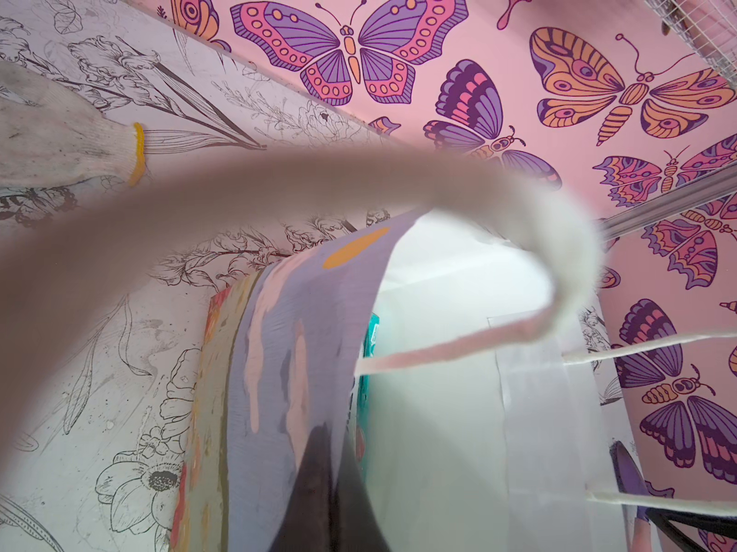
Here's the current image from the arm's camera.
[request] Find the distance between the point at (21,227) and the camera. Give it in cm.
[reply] About 25.4 cm.
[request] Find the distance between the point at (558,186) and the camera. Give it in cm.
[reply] About 72.8 cm.
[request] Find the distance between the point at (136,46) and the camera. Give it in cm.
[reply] About 37.3 cm.
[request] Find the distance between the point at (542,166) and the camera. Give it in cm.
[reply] About 68.1 cm.
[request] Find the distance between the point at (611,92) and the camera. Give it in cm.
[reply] About 55.0 cm.
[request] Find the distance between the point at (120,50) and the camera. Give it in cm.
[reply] About 36.0 cm.
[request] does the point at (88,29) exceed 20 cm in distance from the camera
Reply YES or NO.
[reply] YES.
